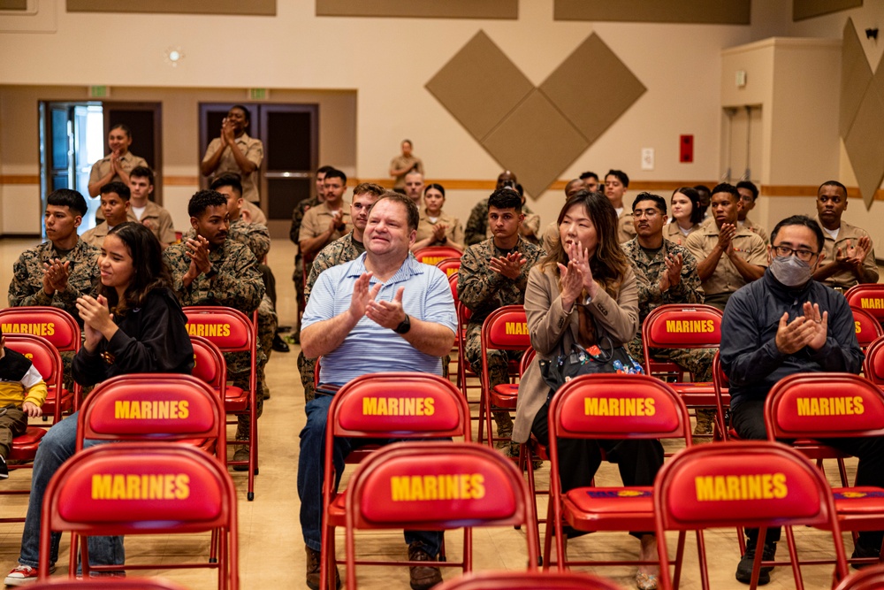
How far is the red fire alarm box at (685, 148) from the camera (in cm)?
1396.1
